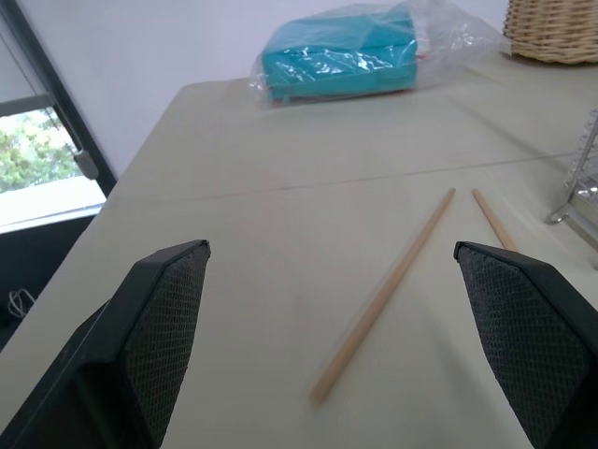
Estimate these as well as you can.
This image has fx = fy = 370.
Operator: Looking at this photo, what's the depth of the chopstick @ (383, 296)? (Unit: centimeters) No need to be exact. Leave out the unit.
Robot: 22
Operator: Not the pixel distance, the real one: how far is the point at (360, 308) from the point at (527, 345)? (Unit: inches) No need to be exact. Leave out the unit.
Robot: 6
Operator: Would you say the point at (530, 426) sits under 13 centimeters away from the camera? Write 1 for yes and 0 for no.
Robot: 1
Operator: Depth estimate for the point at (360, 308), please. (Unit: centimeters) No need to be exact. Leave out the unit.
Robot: 22
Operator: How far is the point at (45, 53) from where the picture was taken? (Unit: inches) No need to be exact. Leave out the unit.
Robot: 34
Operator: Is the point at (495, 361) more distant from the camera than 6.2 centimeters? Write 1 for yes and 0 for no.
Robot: 1
